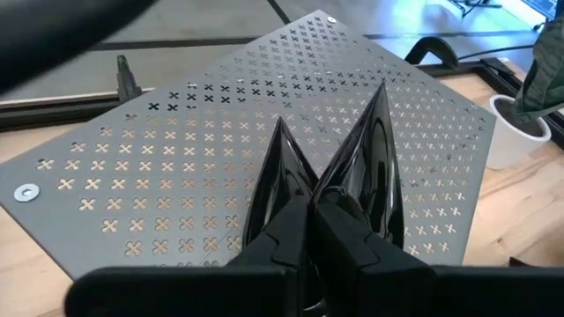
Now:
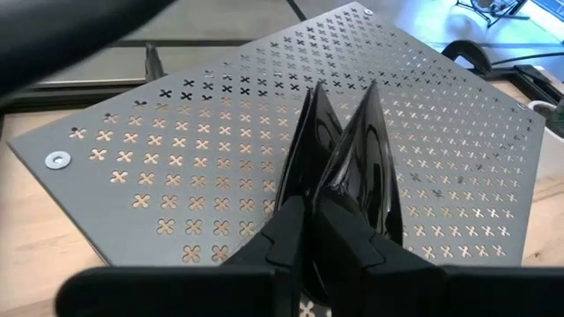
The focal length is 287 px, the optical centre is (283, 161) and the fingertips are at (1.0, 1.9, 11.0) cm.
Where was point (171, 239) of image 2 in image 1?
[140, 259]
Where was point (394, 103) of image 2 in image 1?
[361, 103]
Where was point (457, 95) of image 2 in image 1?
[415, 99]
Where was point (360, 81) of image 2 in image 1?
[331, 84]
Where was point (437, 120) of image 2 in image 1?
[394, 125]
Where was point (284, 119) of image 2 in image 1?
[261, 123]
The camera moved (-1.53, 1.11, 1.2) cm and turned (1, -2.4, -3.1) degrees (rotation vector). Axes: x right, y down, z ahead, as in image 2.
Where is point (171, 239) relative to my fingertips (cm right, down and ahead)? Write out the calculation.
Match in image 1: (140, 259)
Lens distortion: small
With the camera's turn undone = (140, 259) rotated by (-1, 2.4, 3.1) degrees = (149, 255)
Shift in x = 149 - 171 = -22 px
Pixels from centre = 149 - 283 = -134 px
Depth = (focal length * move right - pixels from centre * move ahead) / shift = (287 * (-1.53) - (-134) * 1.2) / (-22) = (-439.11 - (-160.8)) / (-22) = -278.31 / (-22) = 12.7 cm
Right of the camera = (x - centre x) * depth / focal length = (171 - 283) * 12.7 / 287 = -5.0 cm
Down from the camera = (y - centre y) * depth / focal length = (239 - 161) * 12.7 / 287 = 3.5 cm
From the fingertips = (right, down, depth) - fingertips = (-5.0, 3.5, 12.7) - (1.0, 1.9, 11.0) = (-6.0, 1.6, 1.7) cm
Between the fingers? no
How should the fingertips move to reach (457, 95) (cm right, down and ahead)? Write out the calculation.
Match in image 1: (415, 99)
Lens distortion: small
With the camera's turn undone = (415, 99) rotated by (-1, 2.4, 3.1) degrees = (432, 111)
Shift in x = 432 - 457 = -25 px
Pixels from centre = 432 - 283 = 149 px
Depth = (focal length * move right - pixels from centre * move ahead) / shift = (287 * (-1.53) - 149 * 1.2) / (-25) = (-439.11 - 178.8) / (-25) = -617.91 / (-25) = 24.7 cm
Right of the camera ~ 15.2 cm
Down from the camera ~ -5.7 cm
From the fingertips = (right, down, depth) - fingertips = (15.2, -5.7, 24.7) - (1.0, 1.9, 11.0) = (14.2, -7.6, 13.7) cm
Between the fingers? no
